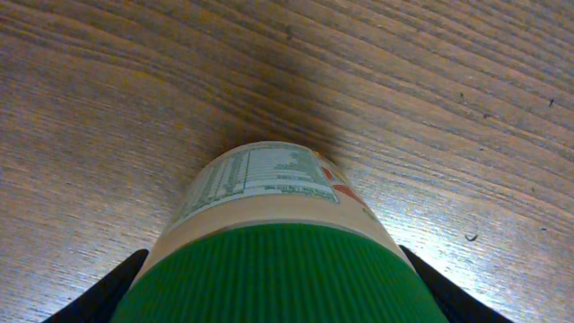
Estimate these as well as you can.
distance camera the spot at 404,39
~3.9 in.
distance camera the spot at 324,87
~4.0 in.
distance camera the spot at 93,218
~4.5 in.
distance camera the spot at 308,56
~3.9 in.
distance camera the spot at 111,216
~4.5 in.
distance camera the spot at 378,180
~4.5 in.
